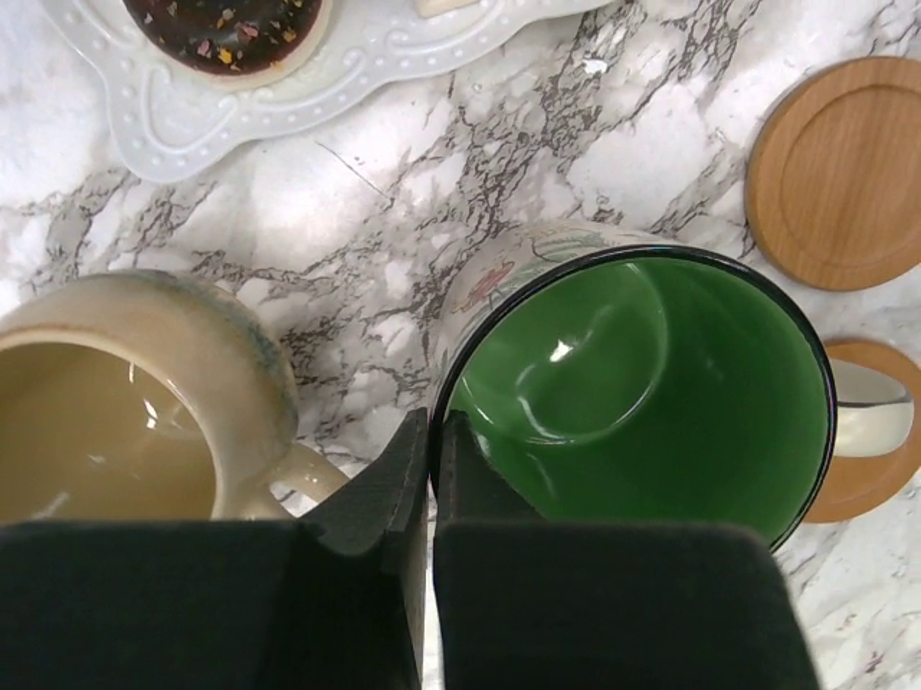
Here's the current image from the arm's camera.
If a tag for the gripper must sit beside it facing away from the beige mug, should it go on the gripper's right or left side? right
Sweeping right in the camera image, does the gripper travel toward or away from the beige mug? away from
